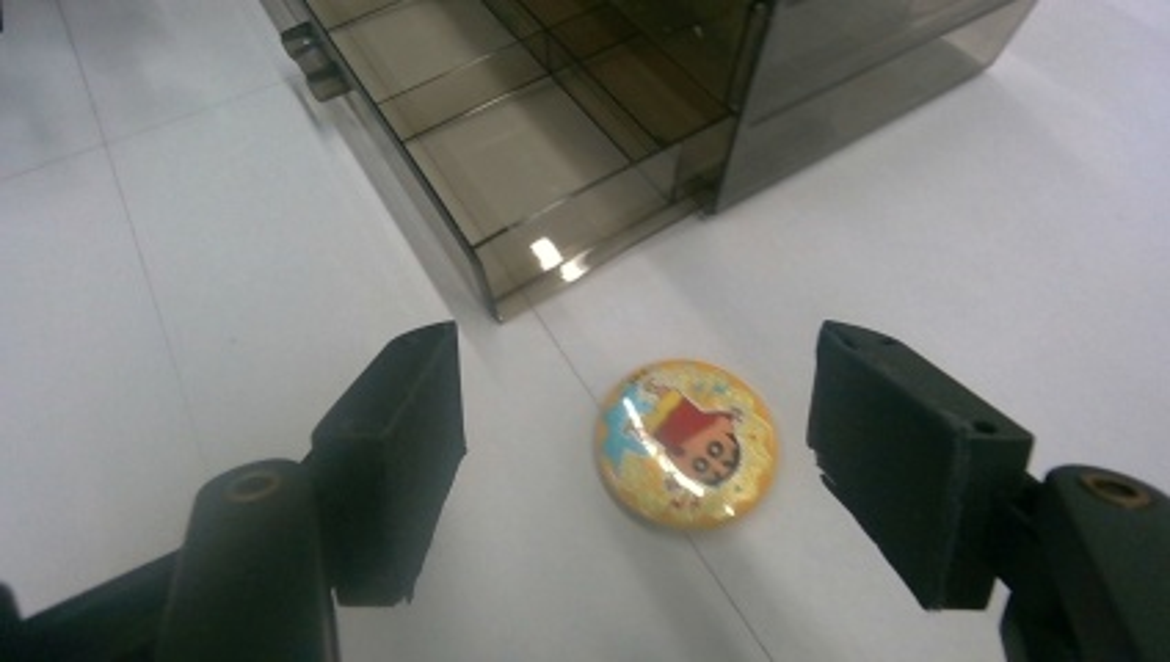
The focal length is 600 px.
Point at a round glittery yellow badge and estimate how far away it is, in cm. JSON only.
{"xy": [688, 450], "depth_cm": 14.2}
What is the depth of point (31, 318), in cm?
16.9
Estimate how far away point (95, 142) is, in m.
0.202
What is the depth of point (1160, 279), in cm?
17.5
